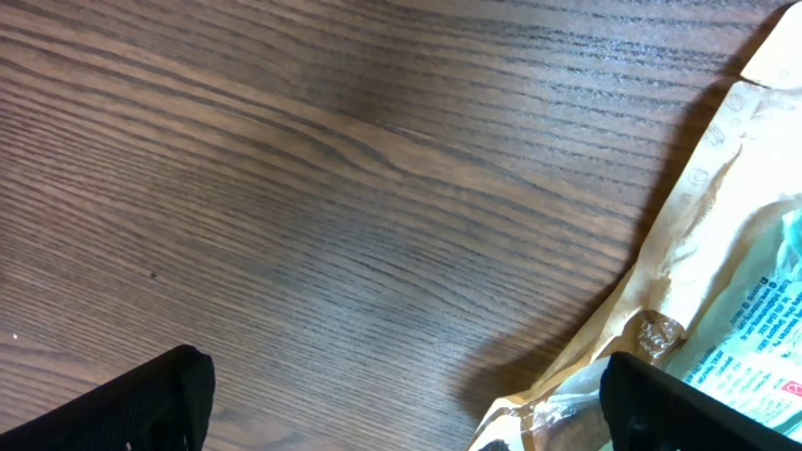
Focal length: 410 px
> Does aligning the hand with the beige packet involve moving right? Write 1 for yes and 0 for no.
1
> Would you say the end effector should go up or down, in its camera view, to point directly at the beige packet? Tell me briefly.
Direction: up.
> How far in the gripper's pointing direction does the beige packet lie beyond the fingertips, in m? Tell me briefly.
The beige packet is 0.050 m ahead.
